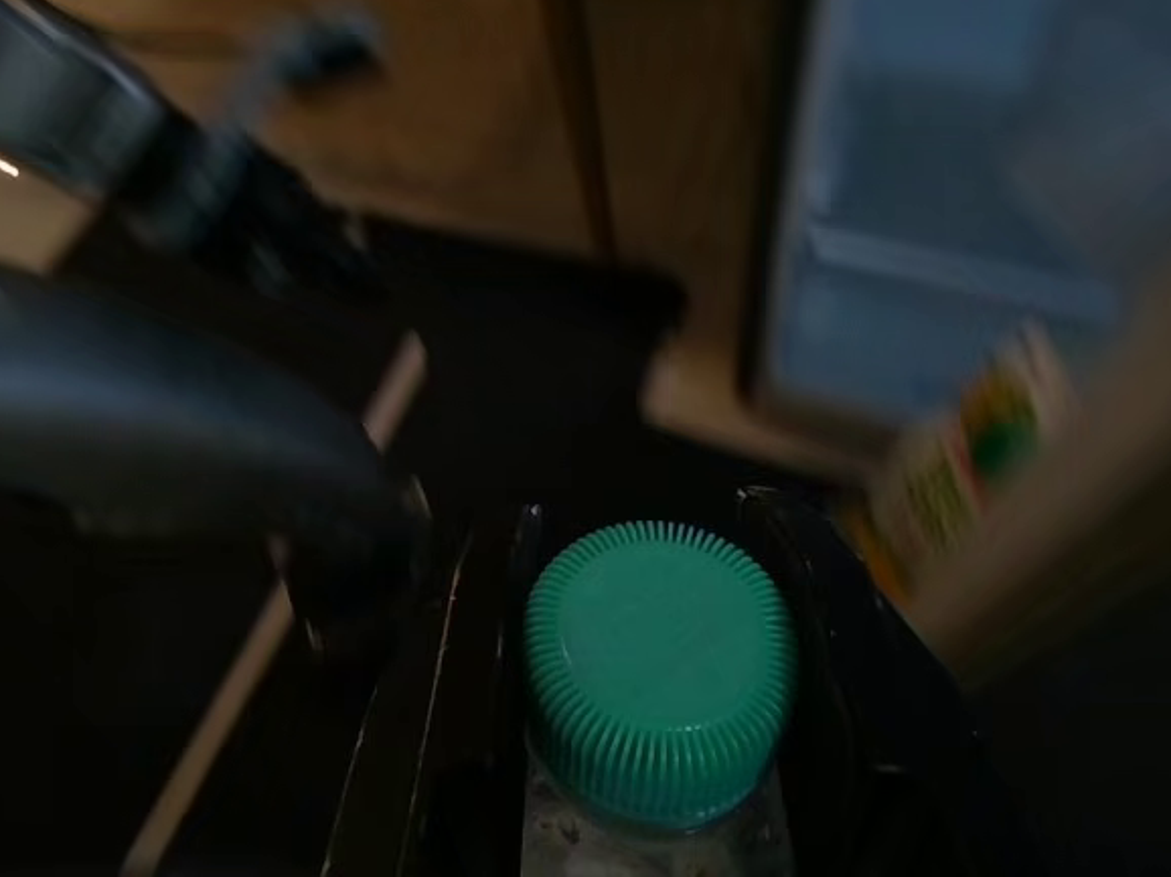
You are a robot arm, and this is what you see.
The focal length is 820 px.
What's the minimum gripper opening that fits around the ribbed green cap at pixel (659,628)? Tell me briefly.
About 1.0in.
